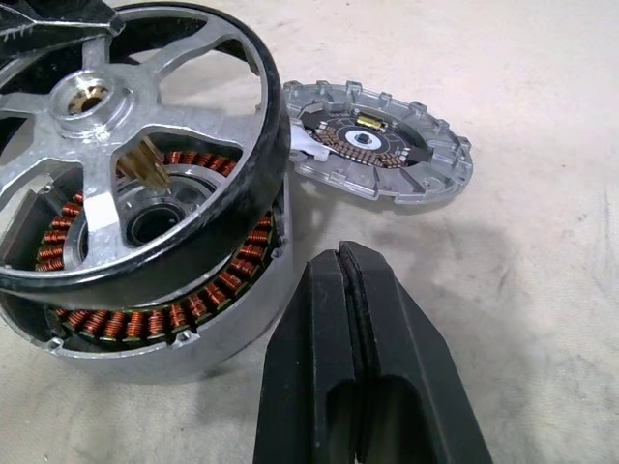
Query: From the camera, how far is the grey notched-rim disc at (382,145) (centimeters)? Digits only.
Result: 15.2
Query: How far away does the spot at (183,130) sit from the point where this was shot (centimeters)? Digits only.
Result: 8.9
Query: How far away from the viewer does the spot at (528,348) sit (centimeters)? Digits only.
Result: 11.6
